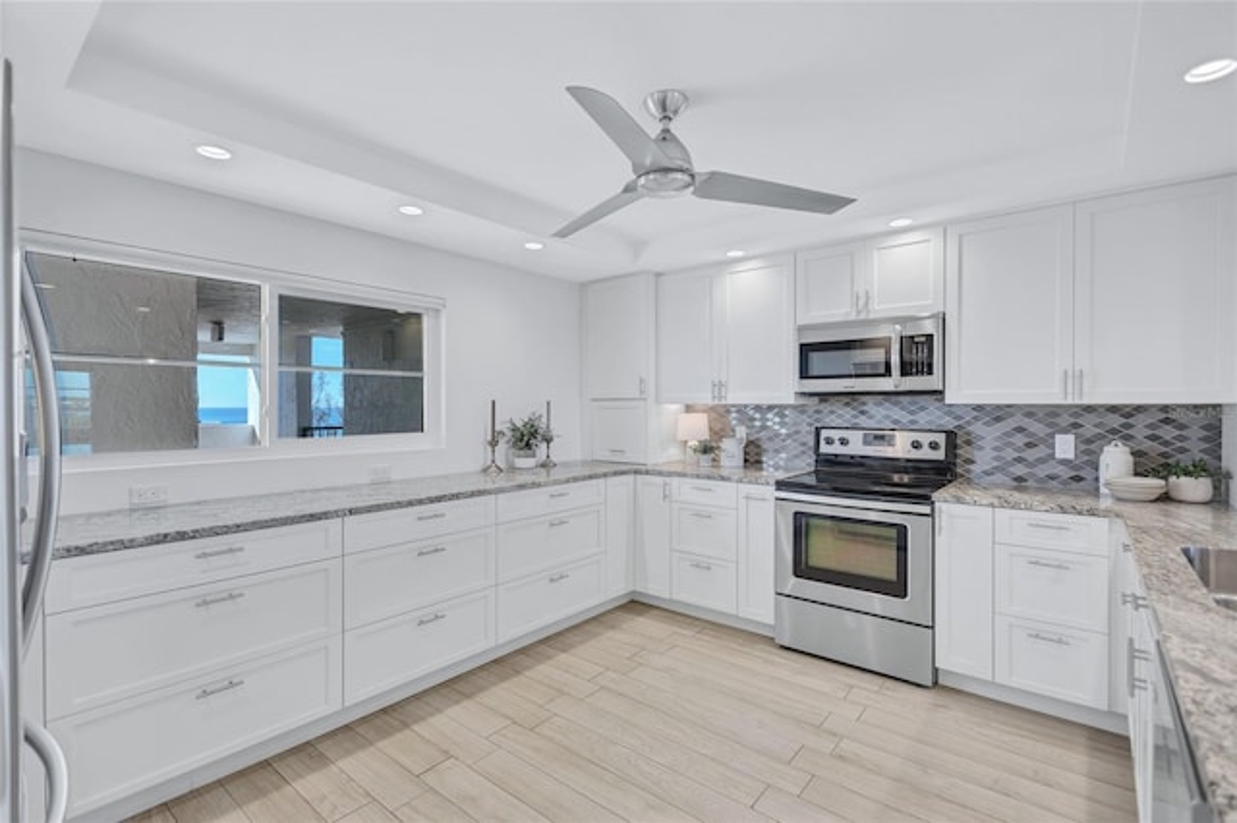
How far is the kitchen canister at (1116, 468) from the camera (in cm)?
281.8
